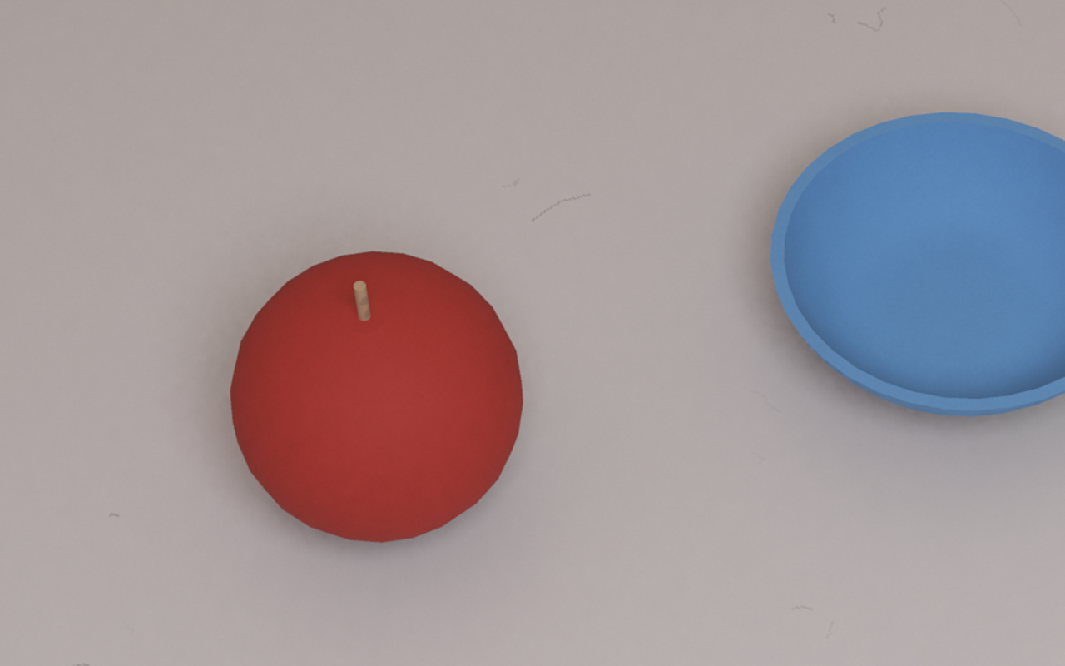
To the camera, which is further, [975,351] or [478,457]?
[975,351]

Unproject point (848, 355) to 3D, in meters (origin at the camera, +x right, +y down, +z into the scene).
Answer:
(0.070, 0.005, 0.621)

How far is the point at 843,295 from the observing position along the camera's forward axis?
63.6 cm

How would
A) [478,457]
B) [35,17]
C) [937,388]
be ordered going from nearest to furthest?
[478,457] → [937,388] → [35,17]

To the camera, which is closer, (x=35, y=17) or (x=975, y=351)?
(x=975, y=351)

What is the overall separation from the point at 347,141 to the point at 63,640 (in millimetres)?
148

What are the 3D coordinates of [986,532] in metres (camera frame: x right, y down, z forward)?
(0.098, 0.043, 0.603)

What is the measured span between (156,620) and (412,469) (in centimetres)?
7.1

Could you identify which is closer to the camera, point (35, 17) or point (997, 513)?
point (997, 513)

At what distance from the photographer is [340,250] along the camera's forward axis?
65.7 cm

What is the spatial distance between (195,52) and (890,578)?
0.224 m

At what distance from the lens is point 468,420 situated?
57.3 cm

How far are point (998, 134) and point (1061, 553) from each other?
10.2cm

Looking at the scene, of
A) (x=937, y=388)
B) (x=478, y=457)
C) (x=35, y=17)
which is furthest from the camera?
(x=35, y=17)

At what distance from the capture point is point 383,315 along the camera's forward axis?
0.573 meters

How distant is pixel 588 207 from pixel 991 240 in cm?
9.4

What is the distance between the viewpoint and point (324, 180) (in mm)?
670

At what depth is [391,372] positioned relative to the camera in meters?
0.567

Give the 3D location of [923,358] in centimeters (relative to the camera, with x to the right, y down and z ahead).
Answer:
(8.7, 0.6, 62.6)

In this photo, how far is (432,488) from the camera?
1.886 feet

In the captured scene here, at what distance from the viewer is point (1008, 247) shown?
643 millimetres

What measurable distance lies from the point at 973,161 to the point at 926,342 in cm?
4.7

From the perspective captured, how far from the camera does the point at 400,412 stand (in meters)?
0.567
